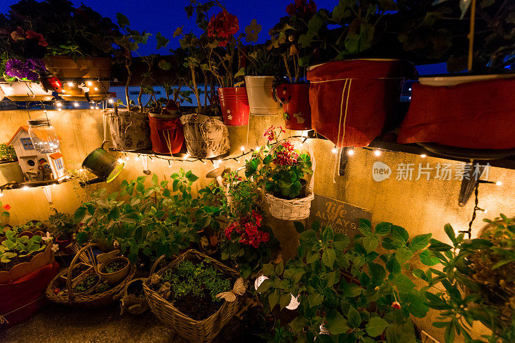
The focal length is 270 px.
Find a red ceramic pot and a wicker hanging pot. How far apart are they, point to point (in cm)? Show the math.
Red ceramic pot: pixel (295, 105), depth ≈ 85.2 cm
Wicker hanging pot: pixel (296, 203), depth ≈ 87.7 cm
Difference across the image ≈ 31.5 cm
Depth difference = 87.7 - 85.2 = 2.5 cm
Straight-line distance = √(difference across the image² + depth difference²) = √(31.5² + 2.5²) = 31.6 cm
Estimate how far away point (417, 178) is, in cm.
86.4
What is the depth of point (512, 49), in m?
0.569
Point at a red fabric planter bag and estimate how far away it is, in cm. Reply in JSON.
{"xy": [355, 98], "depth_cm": 66.4}
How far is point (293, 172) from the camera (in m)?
0.893
